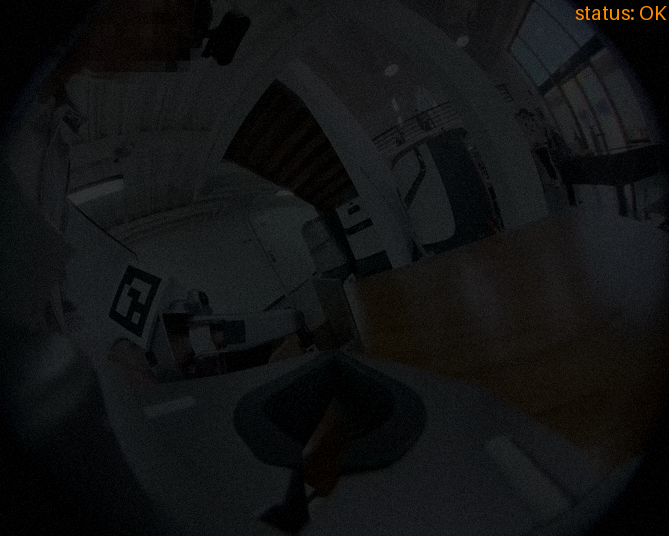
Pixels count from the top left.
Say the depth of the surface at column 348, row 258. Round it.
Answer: Approximately 2.4 metres.
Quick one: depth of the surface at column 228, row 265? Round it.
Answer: Approximately 2.7 metres.
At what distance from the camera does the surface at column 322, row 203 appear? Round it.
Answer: Approximately 3.0 metres.
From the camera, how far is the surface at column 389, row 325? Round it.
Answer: Approximately 0.3 metres.
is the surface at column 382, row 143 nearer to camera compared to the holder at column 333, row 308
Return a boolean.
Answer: False
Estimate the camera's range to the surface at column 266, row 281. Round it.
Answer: Approximately 3.2 metres.
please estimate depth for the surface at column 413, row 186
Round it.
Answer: Approximately 1.1 metres.
